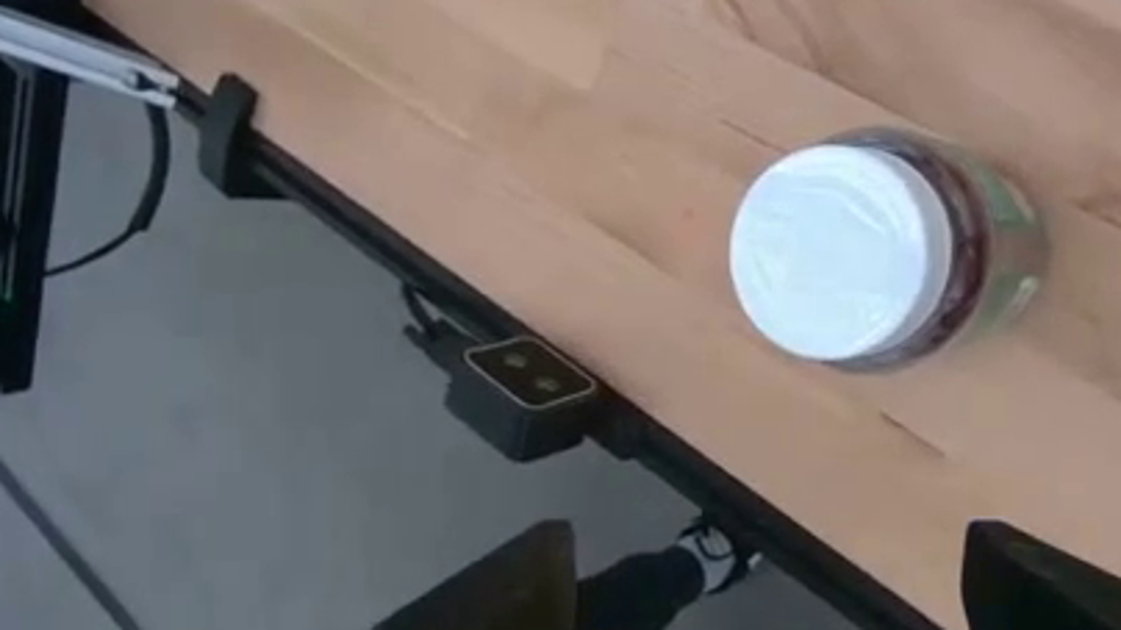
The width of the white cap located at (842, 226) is 5cm.
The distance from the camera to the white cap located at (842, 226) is 20cm.
